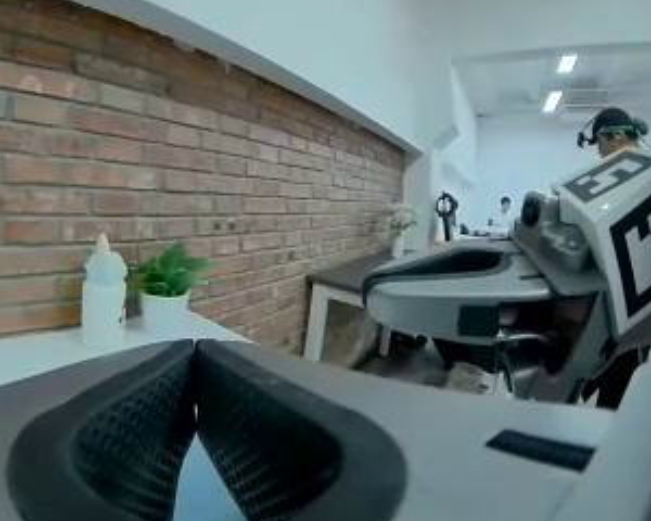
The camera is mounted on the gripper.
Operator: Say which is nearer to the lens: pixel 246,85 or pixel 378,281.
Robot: pixel 378,281
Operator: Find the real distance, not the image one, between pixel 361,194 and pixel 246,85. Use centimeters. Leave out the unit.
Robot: 105.4
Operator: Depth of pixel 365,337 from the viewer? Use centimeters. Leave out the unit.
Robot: 226.1
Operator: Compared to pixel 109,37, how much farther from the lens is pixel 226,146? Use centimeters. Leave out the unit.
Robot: 39.9
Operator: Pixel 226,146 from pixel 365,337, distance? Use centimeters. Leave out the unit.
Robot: 168.8
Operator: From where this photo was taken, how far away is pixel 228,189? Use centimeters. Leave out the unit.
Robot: 93.1
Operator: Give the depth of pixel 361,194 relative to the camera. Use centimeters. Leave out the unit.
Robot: 186.8
